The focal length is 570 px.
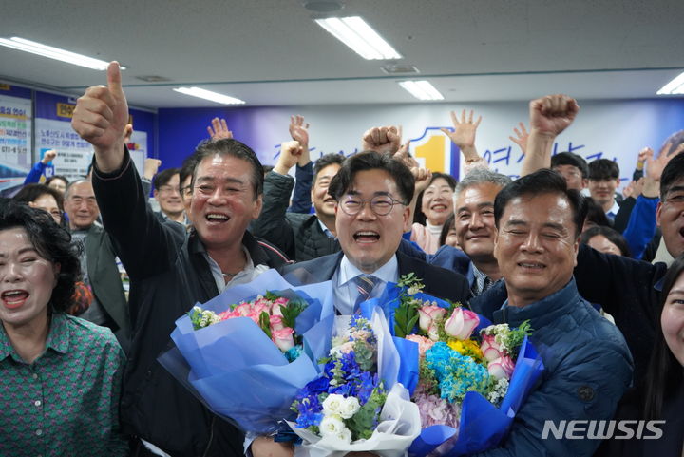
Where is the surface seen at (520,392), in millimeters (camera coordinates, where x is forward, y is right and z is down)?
(1175, 367, 339)

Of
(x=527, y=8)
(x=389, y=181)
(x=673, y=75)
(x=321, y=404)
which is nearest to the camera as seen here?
(x=321, y=404)

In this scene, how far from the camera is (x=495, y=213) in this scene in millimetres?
1611

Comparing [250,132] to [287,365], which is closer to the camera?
[287,365]

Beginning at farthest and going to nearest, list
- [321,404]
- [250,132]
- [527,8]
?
1. [250,132]
2. [527,8]
3. [321,404]

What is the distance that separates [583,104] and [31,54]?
23.5 ft

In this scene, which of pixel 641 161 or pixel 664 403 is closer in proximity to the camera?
pixel 664 403

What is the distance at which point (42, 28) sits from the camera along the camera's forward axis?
4.97 metres

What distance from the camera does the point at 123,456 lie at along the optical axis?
1.74 m

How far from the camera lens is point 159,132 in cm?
1030

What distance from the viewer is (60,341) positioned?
1.72 meters

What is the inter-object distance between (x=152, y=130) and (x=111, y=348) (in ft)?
30.1

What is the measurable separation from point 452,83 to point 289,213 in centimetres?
447

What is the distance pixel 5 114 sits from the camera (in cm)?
736

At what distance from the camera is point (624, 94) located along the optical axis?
7805 mm

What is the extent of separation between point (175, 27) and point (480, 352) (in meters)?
4.42

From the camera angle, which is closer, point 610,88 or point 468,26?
point 468,26

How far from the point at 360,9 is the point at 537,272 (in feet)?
11.1

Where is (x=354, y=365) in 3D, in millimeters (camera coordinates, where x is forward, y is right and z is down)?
(1189, 27, 285)

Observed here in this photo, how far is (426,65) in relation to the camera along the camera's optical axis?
20.3 feet

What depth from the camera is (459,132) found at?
3.56 m

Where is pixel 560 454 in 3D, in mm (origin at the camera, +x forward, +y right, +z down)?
(1182, 454, 469)

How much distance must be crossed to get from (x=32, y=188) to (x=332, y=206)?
2358mm
